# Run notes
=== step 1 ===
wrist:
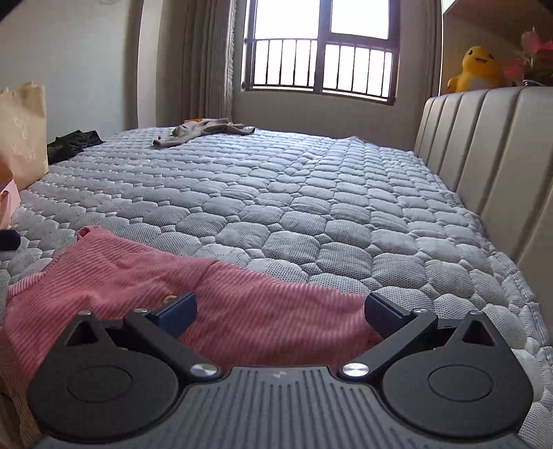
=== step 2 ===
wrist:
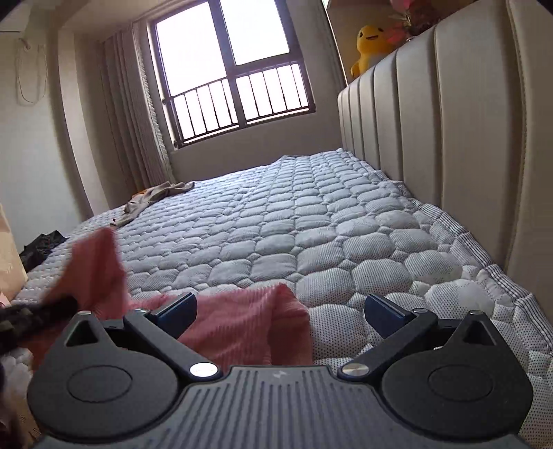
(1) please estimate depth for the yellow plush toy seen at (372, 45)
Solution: Close to 948 millimetres.
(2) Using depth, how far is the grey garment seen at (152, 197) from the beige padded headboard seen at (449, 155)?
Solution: ~1295 millimetres
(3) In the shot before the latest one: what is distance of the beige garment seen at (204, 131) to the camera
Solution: About 1139 millimetres from the camera.
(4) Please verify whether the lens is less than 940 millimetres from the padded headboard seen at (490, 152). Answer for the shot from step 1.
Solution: yep
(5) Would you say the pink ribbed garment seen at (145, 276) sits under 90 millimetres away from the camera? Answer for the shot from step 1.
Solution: nope
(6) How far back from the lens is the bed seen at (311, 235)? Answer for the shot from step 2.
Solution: Roughly 429 millimetres from the viewpoint.
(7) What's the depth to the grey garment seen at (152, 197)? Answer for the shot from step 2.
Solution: 1222 millimetres from the camera.
